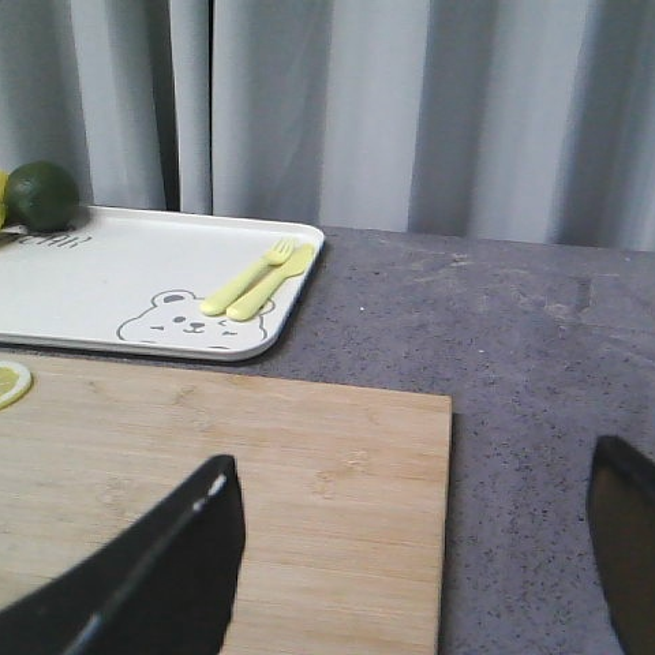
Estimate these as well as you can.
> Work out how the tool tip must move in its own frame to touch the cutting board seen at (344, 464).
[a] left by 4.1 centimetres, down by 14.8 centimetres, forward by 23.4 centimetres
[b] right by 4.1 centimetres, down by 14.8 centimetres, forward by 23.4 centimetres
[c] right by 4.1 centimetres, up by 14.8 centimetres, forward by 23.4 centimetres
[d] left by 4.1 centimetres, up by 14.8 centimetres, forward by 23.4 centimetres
a
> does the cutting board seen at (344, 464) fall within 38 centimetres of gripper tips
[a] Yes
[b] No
a
